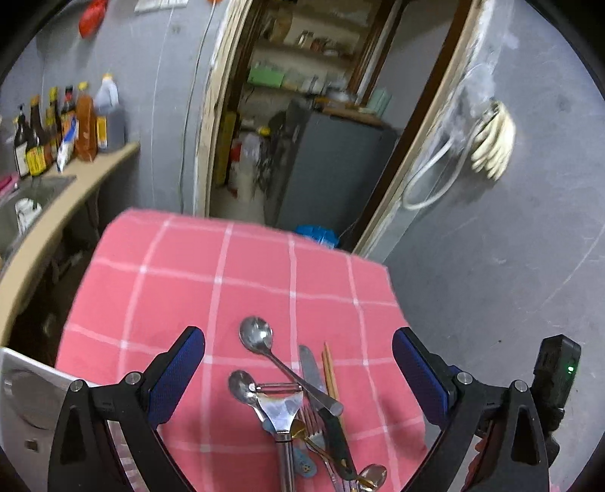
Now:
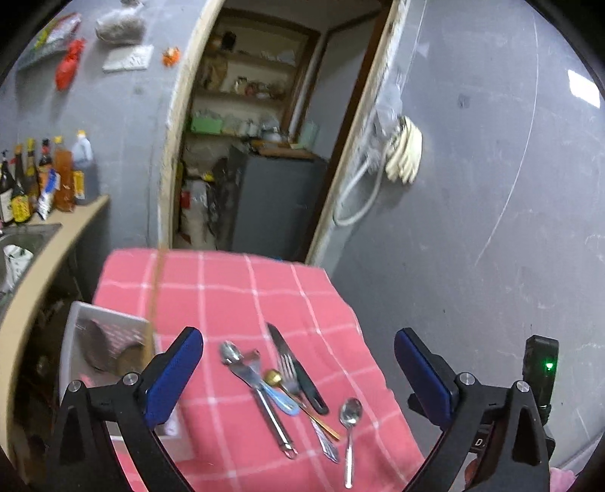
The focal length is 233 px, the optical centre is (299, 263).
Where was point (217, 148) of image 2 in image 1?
[277, 102]
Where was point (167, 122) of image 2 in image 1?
[210, 63]
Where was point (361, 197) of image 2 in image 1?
[435, 182]
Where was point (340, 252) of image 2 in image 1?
[400, 237]
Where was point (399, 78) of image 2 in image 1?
[491, 58]
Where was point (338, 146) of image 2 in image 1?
[416, 118]
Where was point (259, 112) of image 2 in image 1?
[325, 70]
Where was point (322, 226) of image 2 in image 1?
[385, 205]
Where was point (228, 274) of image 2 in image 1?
[260, 263]
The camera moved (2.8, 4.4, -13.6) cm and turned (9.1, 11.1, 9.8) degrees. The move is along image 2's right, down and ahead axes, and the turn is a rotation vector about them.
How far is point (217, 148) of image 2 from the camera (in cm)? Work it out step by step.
In image 1: (277, 102)
Lens distortion: too large to triangulate
Estimated depth ≈ 180.6 cm
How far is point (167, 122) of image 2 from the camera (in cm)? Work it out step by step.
In image 1: (210, 63)
Lens distortion: too large to triangulate
Estimated depth ≈ 57.1 cm
